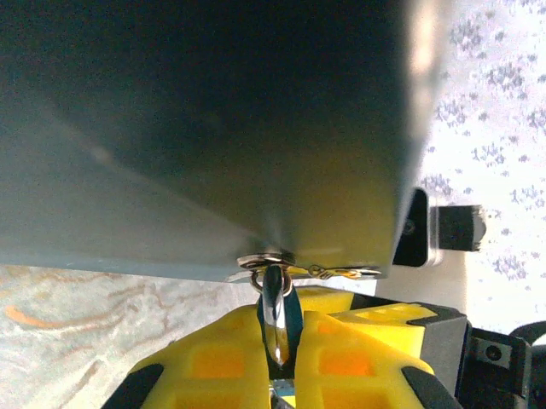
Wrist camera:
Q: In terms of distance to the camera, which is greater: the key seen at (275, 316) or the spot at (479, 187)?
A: The spot at (479, 187)
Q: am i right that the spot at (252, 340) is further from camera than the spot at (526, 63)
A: No
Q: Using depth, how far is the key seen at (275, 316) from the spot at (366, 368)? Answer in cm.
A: 2.2 centimeters
